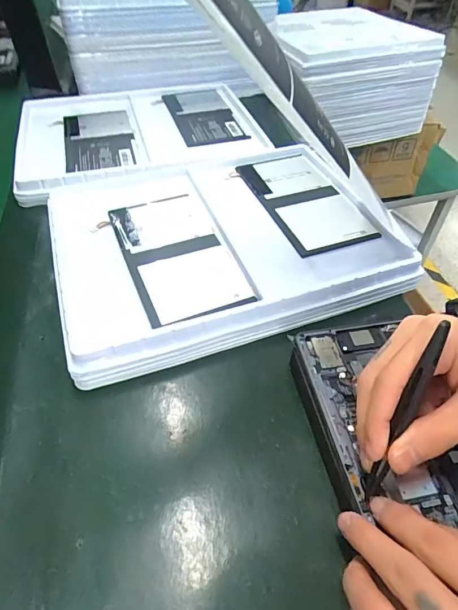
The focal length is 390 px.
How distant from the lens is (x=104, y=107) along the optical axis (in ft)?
1.93

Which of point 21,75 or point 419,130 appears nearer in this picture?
point 21,75

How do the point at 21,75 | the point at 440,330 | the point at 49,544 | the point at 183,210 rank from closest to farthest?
the point at 440,330 < the point at 49,544 < the point at 183,210 < the point at 21,75

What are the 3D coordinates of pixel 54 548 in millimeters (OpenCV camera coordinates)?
(-105, 147, 234)

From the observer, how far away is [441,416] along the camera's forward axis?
0.699ft

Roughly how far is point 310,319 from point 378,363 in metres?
0.11

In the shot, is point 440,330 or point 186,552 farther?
point 186,552

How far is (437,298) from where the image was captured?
1.30 m

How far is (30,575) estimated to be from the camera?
22.5 centimetres

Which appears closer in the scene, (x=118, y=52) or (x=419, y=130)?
(x=118, y=52)

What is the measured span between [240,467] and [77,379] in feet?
0.46

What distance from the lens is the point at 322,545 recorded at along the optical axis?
0.24m

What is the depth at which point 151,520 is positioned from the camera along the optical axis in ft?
0.81

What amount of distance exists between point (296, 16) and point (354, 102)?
272 millimetres

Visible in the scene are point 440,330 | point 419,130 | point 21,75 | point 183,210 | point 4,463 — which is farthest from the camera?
point 419,130

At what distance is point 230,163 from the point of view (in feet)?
1.58

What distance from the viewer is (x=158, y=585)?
22.3 cm

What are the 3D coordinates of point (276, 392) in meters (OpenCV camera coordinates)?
(0.038, 0.070, 0.312)

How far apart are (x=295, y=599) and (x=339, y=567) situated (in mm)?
31

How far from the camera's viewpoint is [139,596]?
220 millimetres

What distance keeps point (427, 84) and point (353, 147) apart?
0.495ft

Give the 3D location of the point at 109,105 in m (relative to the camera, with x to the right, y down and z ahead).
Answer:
(-0.182, -0.304, 0.590)

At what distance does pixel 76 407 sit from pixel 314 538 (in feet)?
0.63
